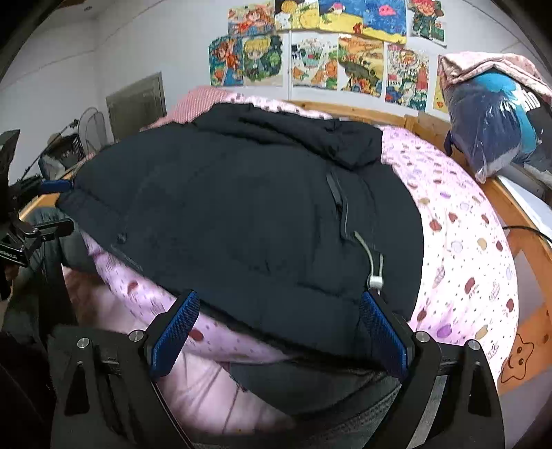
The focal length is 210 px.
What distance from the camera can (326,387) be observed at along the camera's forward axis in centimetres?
17.5

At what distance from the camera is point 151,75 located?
1.145m

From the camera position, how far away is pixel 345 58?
0.830 m

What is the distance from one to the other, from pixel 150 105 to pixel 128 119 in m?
0.392

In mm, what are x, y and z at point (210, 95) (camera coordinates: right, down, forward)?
(-250, -510, 646)

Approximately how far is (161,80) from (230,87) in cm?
66.1

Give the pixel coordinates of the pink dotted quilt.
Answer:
(462, 241)

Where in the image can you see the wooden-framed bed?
(528, 241)

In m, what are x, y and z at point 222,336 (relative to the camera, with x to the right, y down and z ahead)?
(-0.054, 0.100, 0.185)

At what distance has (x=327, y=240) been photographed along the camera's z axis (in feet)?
0.570

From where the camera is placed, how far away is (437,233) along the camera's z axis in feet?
0.683

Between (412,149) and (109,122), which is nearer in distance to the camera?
(412,149)

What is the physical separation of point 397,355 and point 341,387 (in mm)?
155

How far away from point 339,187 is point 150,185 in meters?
0.212

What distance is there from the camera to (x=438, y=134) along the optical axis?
2.046 feet

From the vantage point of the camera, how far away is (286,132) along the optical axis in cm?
37.0

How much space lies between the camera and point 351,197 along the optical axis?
211mm

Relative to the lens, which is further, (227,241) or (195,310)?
(227,241)

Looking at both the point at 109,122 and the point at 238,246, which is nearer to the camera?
the point at 238,246
